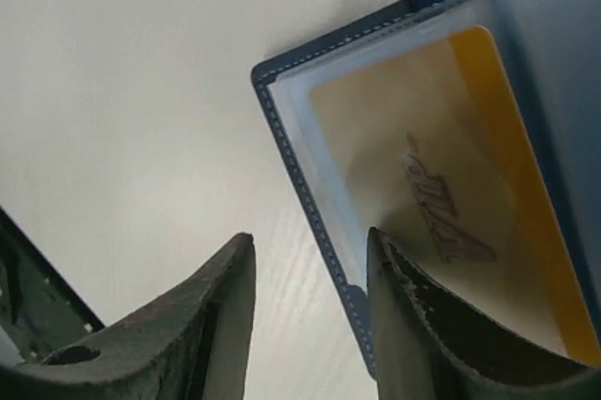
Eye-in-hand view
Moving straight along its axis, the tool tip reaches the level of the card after 0.6 centimetres.
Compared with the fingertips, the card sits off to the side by 2.4 centimetres right.
